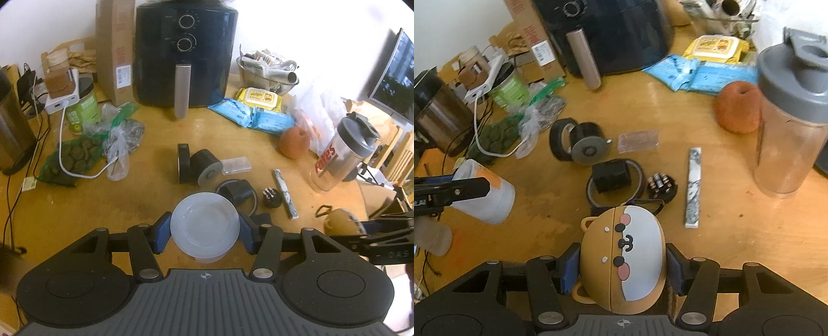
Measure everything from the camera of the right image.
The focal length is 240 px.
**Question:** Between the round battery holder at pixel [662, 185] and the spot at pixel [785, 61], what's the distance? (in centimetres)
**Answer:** 21.2 centimetres

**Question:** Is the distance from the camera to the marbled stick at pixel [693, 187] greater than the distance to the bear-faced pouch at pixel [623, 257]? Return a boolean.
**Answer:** True

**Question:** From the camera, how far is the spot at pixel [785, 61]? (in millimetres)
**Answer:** 147 millimetres

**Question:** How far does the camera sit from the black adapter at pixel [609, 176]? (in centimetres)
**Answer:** 32.5 centimetres

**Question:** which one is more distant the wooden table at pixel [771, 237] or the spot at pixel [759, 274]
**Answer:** The wooden table at pixel [771, 237]

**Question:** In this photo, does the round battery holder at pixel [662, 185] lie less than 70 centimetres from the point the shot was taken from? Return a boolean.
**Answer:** True

